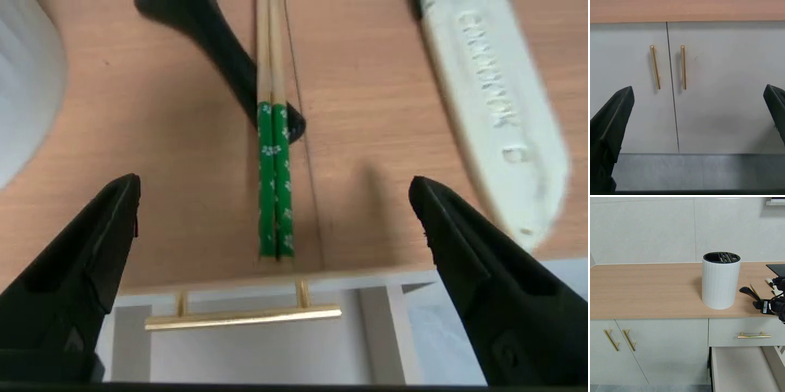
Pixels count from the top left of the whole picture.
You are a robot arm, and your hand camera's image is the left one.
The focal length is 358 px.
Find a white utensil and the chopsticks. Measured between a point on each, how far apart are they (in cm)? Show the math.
White utensil: pixel (499, 120), depth ≈ 16.5 cm
Chopsticks: pixel (272, 130), depth ≈ 17.0 cm
Offset across the image ≈ 10.6 cm
Depth offset = 17.0 - 16.5 = 0.5 cm
Distance = √(offset across the image² + depth offset²) = √(10.6² + 0.5²) = 10.6 cm
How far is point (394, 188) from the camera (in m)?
0.166
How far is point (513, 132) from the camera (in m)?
0.163
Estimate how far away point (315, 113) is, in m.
0.181
